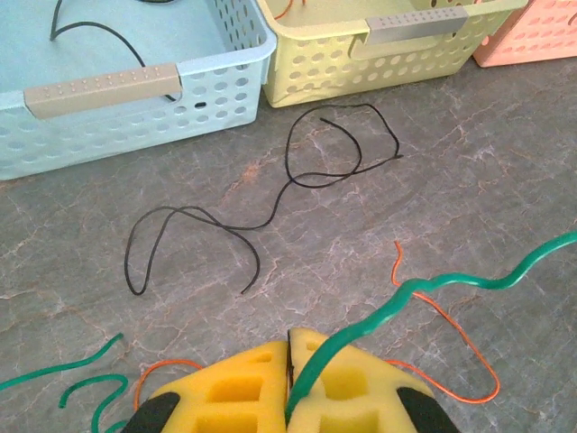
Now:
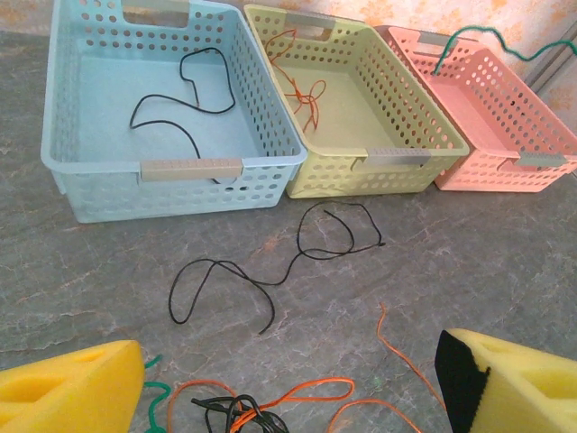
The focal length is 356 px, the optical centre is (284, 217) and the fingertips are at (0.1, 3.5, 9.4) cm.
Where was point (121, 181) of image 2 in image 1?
[17, 122]
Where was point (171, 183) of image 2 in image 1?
[90, 114]
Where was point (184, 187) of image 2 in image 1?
[113, 116]
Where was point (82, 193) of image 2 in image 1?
out of view
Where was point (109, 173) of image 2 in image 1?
out of view
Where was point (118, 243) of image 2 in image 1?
[55, 199]
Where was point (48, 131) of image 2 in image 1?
out of view
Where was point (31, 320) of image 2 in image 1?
out of view
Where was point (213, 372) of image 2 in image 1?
[187, 346]
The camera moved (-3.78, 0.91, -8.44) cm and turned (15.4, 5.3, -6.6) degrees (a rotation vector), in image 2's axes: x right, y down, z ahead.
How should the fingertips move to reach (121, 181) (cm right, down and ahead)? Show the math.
Match in image 1: (17, 122)
Lens distortion: small
Corrected for the turn = (17, 122) rotated by (-15.4, -5.3, 6.6) degrees = (-16, 184)
Parallax in x = -16 - 121 = -137 px
Pixels from centre = -16 - 284 = -300 px
Depth = (focal length * move right - pixels from centre * move ahead) / parallax = (356 * (-3.78) - (-300) * (-8.44)) / (-137) = (-1345.68 - 2532) / (-137) = -3877.68 / (-137) = 28.3 cm
Right of the camera = (x - centre x) * depth / focal length = (121 - 284) * 28.3 / 356 = -13.0 cm
Down from the camera = (y - centre y) * depth / focal length = (181 - 217) * 28.3 / 356 = -2.9 cm
From the fingertips = (right, down, depth) - fingertips = (-13.0, -2.9, 28.3) - (0.1, 3.5, 9.4) = (-13.1, -6.4, 18.9) cm
Between the fingers? no
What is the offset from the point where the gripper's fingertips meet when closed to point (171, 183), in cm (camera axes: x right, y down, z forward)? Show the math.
Match in image 1: (90, 114)
Lens distortion: small
Corrected for the turn = (90, 114) rotated by (-15.4, -5.3, 6.6) degrees = (64, 186)
Parallax in x = 64 - 171 = -107 px
Pixels from centre = 64 - 284 = -220 px
Depth = (focal length * move right - pixels from centre * move ahead) / parallax = (356 * (-3.78) - (-220) * (-8.44)) / (-107) = (-1345.68 - 1856.8) / (-107) = -3202.48 / (-107) = 29.9 cm
Right of the camera = (x - centre x) * depth / focal length = (171 - 284) * 29.9 / 356 = -9.5 cm
Down from the camera = (y - centre y) * depth / focal length = (183 - 217) * 29.9 / 356 = -2.9 cm
From the fingertips = (right, down, depth) - fingertips = (-9.5, -2.9, 29.9) - (0.1, 3.5, 9.4) = (-9.6, -6.4, 20.5) cm
Between the fingers? no
